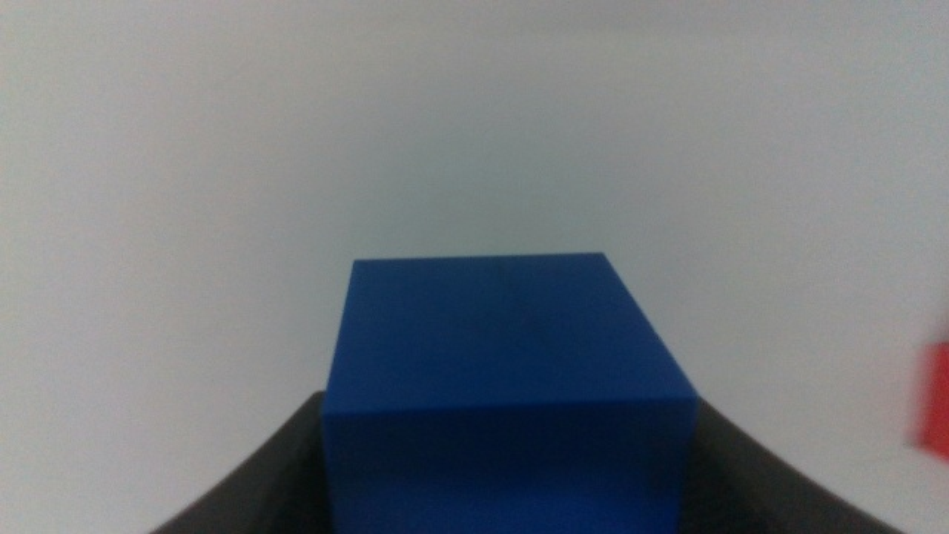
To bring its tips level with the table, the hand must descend 14.5 cm.
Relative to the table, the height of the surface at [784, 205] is 0.0 cm.
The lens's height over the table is 25.5 cm.
